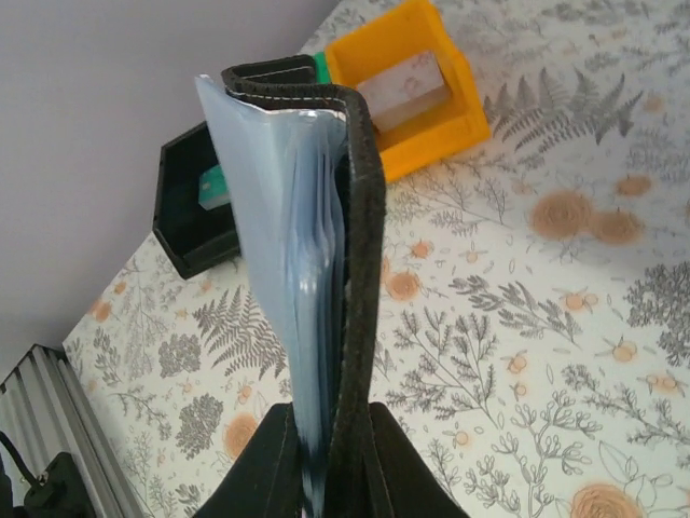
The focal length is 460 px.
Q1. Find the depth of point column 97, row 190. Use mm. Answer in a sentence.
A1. The depth is 620mm.

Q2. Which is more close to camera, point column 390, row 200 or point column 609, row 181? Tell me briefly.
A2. Looks like point column 609, row 181.

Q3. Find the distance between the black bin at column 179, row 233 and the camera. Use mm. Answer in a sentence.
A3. The black bin at column 179, row 233 sits about 541mm away.

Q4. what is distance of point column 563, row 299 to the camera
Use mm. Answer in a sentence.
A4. It's 354mm away.

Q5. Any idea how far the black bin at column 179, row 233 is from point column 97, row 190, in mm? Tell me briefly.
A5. ~176mm

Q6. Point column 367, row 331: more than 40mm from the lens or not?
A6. yep

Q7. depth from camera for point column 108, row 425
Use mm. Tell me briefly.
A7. Roughly 513mm.

